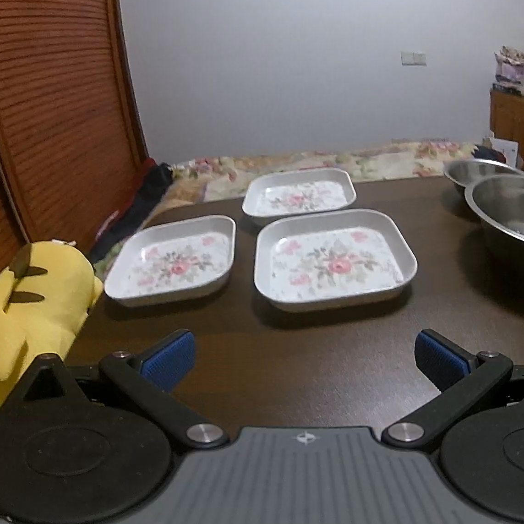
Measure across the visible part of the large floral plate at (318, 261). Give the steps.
Physical span ≈ 15.3 cm
Edge pixels: (254, 270), (410, 249)
Span in the image = √((410 − 254)² + (270 − 249)²) = 157 px
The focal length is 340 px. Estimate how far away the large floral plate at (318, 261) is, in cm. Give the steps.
Depth = focal length × physical span / span in the image = 340 × 15.3 / 157 = 33.1 cm
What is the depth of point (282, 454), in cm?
5.4
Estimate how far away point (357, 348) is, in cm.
25.2
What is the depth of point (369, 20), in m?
1.773
